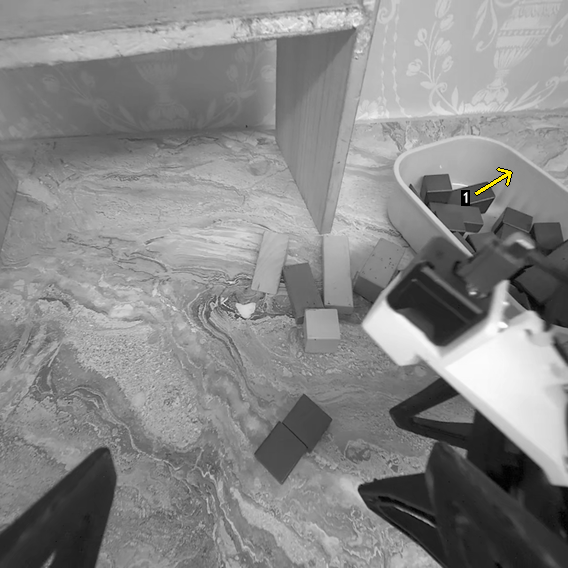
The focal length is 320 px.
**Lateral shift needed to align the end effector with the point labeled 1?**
28.9 cm right.

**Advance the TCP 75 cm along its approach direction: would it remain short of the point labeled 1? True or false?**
False.

